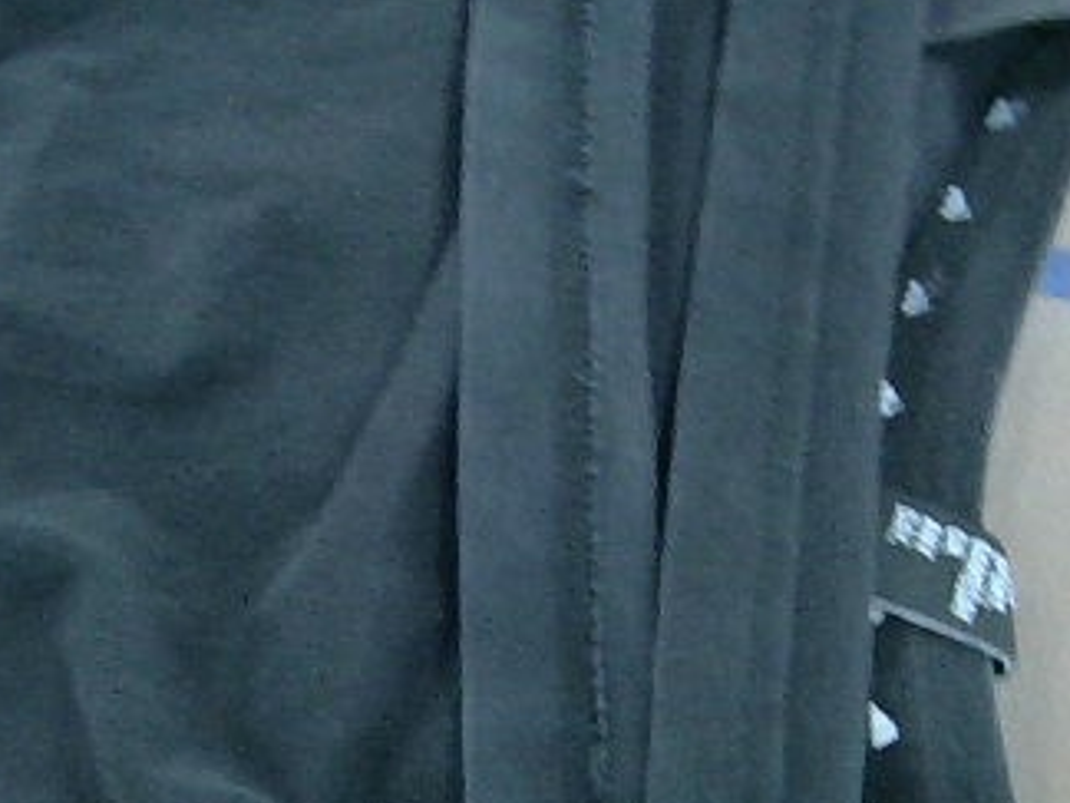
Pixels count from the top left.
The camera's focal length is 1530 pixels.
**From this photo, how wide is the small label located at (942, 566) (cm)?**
2.2 cm or so.

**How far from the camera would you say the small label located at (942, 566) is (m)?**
0.250 m.

